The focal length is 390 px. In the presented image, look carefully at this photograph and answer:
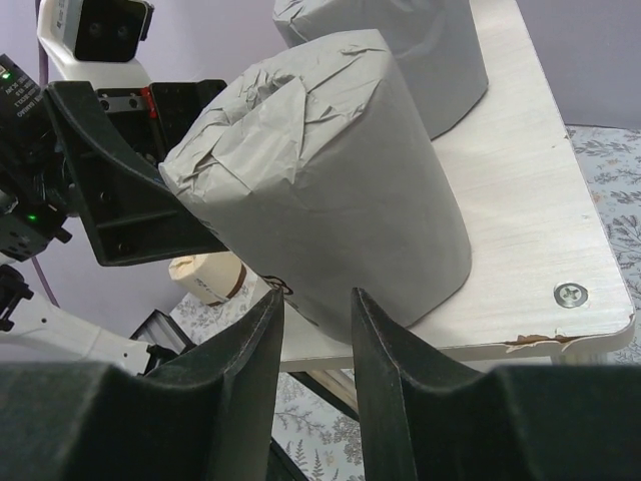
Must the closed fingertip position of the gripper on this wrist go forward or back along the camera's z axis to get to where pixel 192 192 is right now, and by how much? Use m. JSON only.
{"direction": "back", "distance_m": 0.018}

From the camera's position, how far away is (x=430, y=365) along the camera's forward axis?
7.6cm

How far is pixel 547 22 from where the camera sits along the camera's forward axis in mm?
589

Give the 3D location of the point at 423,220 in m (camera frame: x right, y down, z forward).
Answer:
(0.041, -0.010, 0.159)

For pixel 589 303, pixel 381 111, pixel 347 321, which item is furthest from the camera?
pixel 347 321

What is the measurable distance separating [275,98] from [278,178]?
1.46 inches

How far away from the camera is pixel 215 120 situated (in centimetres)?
15.5

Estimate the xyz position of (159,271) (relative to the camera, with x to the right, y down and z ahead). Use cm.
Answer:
(-37.7, 6.1, 91.9)

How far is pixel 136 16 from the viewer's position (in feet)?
0.80

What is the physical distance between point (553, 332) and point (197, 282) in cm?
71.6

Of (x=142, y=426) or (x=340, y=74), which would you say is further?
(x=340, y=74)

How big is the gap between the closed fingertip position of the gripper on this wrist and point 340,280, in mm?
17

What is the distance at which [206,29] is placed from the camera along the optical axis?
83.5 centimetres

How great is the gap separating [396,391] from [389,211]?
3.69 inches

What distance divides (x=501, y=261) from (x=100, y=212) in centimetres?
20.9

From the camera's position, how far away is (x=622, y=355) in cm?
43.4

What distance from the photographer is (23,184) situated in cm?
28.9

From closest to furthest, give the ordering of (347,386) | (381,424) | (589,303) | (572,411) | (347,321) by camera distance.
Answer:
(572,411) → (381,424) → (589,303) → (347,321) → (347,386)

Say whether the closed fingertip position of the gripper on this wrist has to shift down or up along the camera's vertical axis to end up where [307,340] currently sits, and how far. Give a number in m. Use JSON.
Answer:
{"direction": "down", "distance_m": 0.033}

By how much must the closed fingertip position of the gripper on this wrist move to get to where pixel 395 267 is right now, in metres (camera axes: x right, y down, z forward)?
(0.032, -0.010, 0.015)

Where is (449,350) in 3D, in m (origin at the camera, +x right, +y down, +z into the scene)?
(0.057, 0.047, 0.175)

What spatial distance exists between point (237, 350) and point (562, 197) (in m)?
0.18

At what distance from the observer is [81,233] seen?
2.592 ft

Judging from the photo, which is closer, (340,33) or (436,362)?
(436,362)

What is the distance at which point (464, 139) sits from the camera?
253 millimetres

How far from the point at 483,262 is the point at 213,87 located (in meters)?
0.21
